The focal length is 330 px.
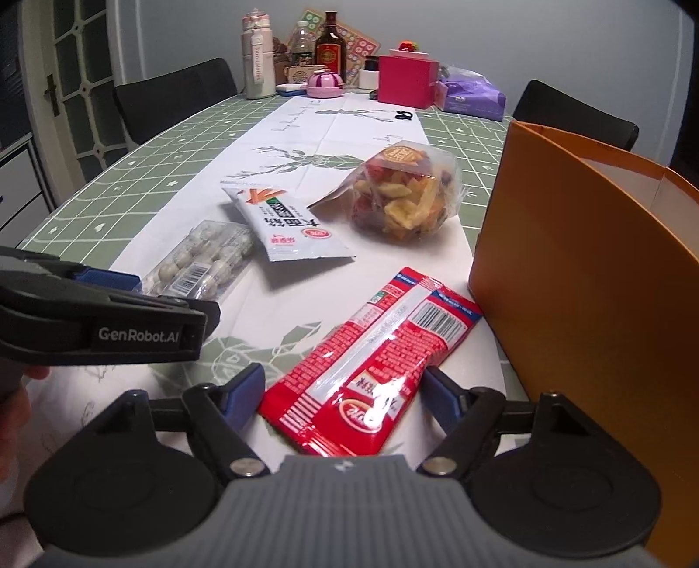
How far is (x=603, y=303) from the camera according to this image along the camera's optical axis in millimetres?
99

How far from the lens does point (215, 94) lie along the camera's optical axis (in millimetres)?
733

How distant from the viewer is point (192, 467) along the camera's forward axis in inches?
2.04

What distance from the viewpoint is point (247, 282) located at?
0.696ft

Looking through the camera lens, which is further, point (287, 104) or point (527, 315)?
point (287, 104)

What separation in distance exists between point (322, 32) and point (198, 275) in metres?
0.957

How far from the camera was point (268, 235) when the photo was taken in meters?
0.209

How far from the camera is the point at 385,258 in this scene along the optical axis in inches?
9.15

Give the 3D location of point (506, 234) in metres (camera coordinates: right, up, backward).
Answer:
(0.087, 0.033, -0.160)

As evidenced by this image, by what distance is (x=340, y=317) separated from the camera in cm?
19.1

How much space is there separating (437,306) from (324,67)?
91.1 cm

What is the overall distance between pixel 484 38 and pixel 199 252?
1.030 meters

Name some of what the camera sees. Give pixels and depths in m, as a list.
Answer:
- red snack packet (371, 358): 0.156 m
- orange paper bag (590, 283): 0.105 m

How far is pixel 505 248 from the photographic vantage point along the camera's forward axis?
163 mm

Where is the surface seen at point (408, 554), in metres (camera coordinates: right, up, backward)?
(0.009, -0.037, -0.035)

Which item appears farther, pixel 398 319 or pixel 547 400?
pixel 398 319

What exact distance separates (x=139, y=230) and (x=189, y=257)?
4.32 inches
